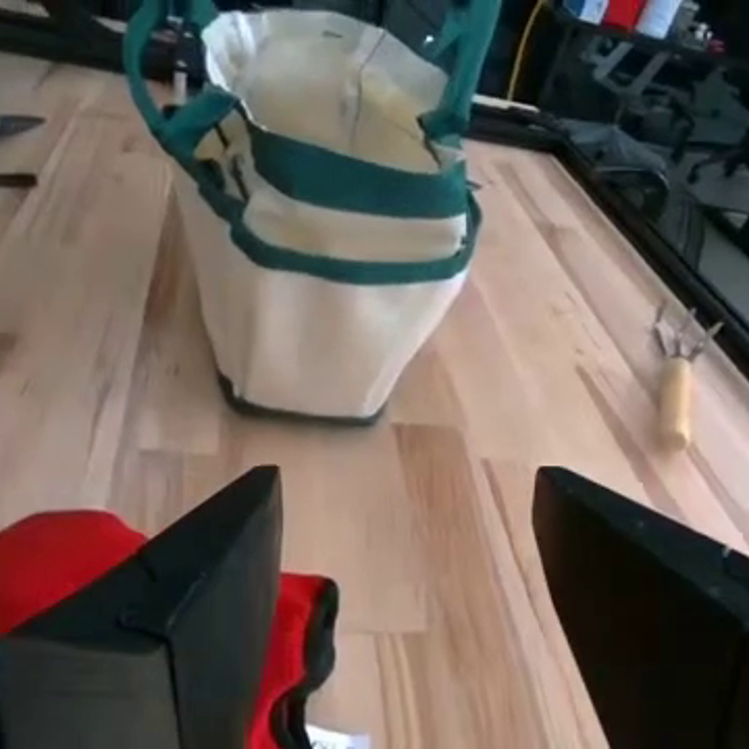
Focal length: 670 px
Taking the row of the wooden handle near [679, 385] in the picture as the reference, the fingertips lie below it.
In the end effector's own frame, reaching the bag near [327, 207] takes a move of 2cm left, 3cm up and 15cm forward.
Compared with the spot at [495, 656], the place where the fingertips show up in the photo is higher.
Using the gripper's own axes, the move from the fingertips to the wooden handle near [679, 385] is 19cm right, 10cm down and 29cm forward.
